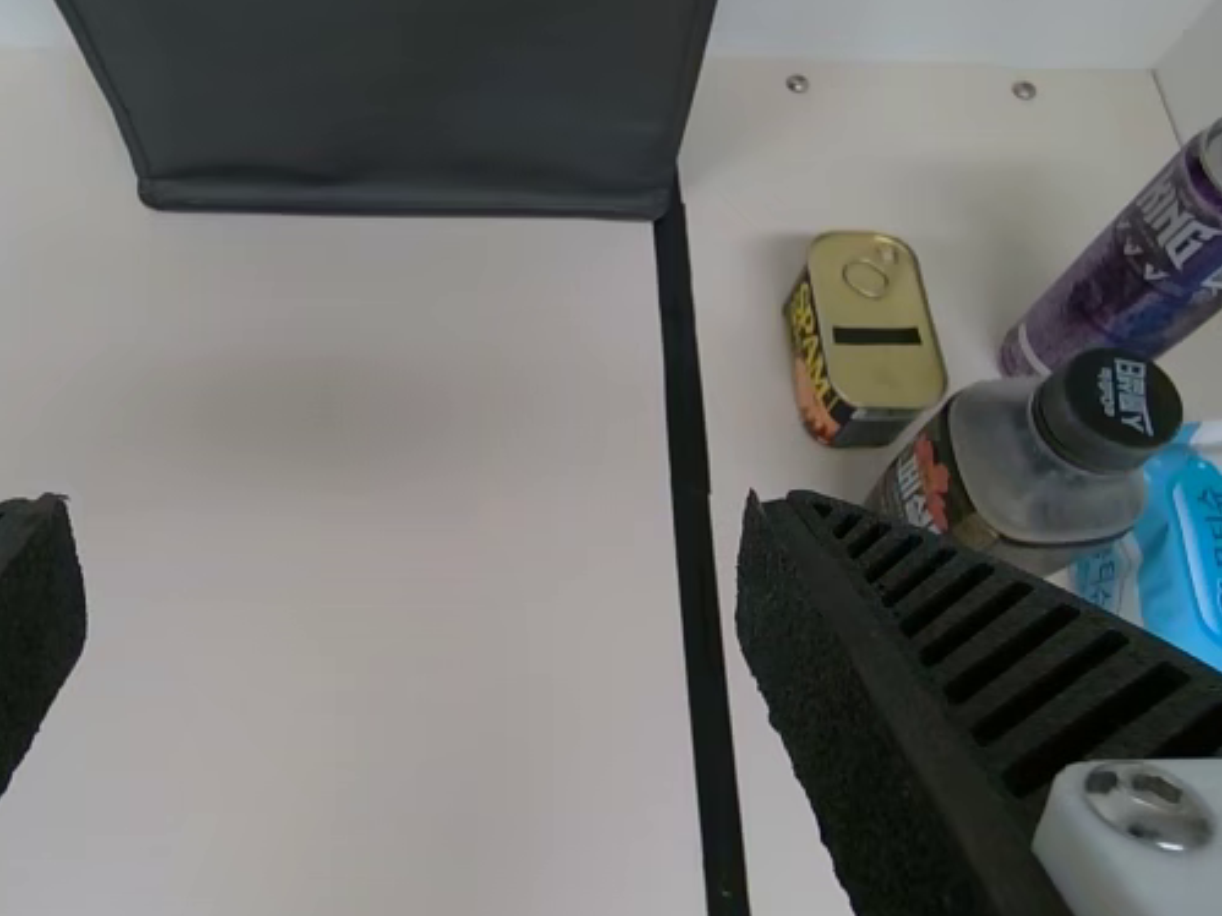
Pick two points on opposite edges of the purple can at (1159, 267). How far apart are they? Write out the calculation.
Real size ≈ 5.8 cm
Edges: (1112, 223), (1212, 317)
Apparent size = √((1212 − 1112)² + (317 − 223)²) = 137 px
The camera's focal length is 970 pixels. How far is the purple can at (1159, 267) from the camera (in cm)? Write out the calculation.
Depth = focal length × real size / apparent size = 970 × 5.8 / 137 = 41.1 cm
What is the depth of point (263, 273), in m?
0.525
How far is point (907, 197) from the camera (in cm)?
55.4
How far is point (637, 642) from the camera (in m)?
0.443
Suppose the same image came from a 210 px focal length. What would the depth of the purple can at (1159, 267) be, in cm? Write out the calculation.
Depth = focal length × real size / apparent size = 210 × 5.8 / 137 = 8.9 cm
